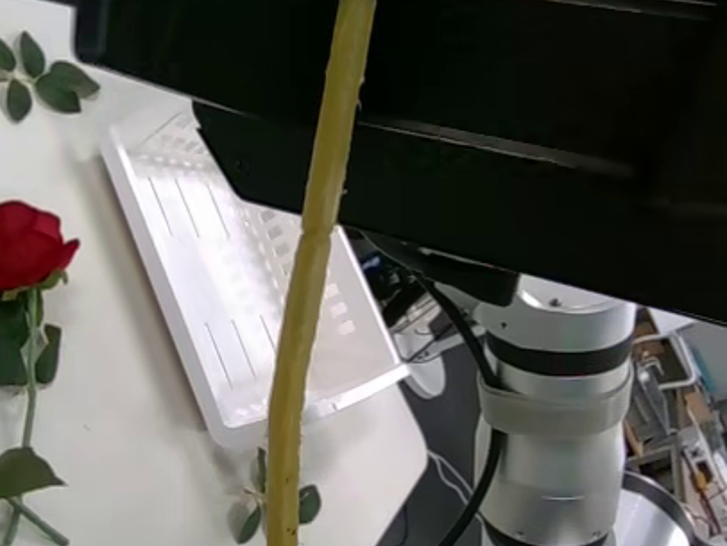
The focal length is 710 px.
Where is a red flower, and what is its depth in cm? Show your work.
Position in the image: (11, 246)
Endpoints: (19, 203), (19, 287)
Size in the image = 287 - 203 = 84 px
True size ~ 6.5 cm
Distance from the camera = focal length * true size / size in the image = 710 * 6.5 / 84 = 54.9 cm
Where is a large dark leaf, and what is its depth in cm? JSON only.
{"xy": [15, 473], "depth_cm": 41.9}
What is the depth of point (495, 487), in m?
0.36
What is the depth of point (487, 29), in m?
0.11
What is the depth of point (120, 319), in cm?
65.7
